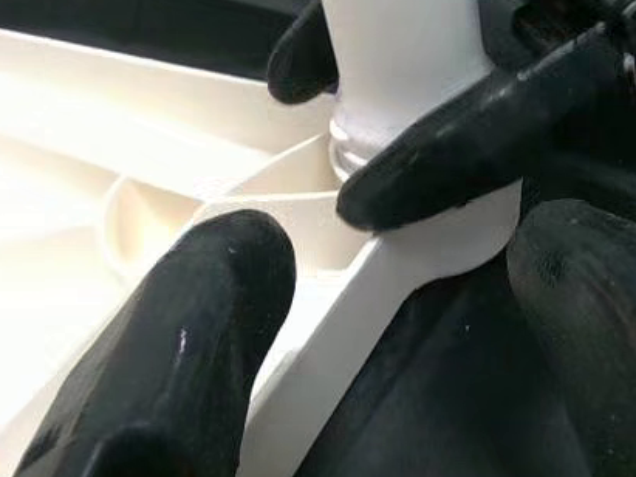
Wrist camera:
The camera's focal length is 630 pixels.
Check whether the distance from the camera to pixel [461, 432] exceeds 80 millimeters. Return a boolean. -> true
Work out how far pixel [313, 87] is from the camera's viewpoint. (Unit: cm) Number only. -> 18.1
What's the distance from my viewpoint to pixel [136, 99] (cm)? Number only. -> 23.3
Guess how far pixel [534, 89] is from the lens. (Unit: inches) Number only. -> 4.9
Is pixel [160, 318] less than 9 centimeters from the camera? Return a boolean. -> true
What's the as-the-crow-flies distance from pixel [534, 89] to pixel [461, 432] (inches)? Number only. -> 2.9
